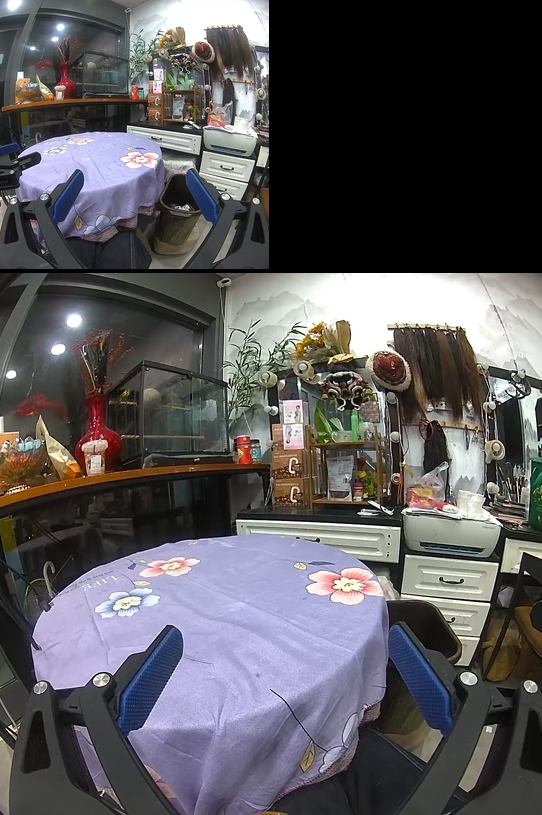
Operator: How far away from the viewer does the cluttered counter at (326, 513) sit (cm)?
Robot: 110.4
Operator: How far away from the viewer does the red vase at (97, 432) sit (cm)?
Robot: 85.1
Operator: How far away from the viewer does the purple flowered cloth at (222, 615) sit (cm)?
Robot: 39.5
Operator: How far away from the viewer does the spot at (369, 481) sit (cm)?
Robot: 120.3
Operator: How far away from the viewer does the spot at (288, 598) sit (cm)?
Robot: 43.9
